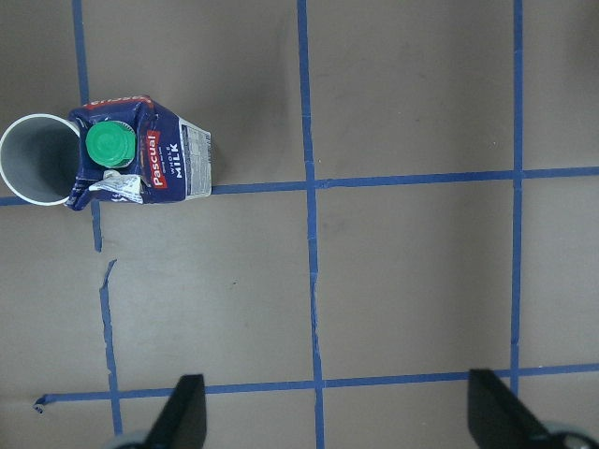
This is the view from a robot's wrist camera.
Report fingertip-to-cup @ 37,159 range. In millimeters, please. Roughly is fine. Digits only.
419
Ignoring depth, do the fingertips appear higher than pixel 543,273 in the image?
no
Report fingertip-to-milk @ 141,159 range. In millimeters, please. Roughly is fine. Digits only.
214
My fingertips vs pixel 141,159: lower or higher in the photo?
lower
